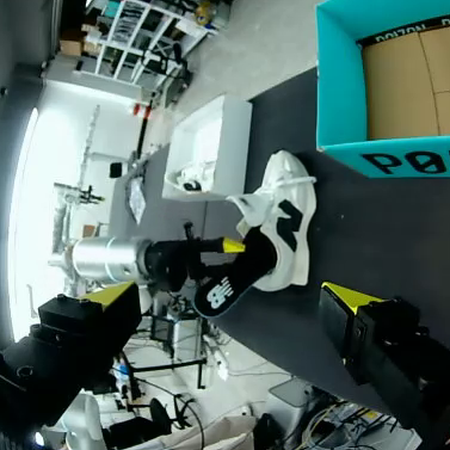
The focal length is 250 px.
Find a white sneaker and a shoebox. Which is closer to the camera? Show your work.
White sneaker: at (281, 208), depth ~ 46.5 cm
Shoebox: at (421, 42), depth ~ 29.3 cm
Depths: 29.3 < 46.5
Closer: shoebox
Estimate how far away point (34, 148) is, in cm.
368.4
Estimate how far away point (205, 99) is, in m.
2.931
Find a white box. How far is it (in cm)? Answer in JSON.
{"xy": [225, 143], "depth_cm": 65.9}
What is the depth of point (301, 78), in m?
0.566
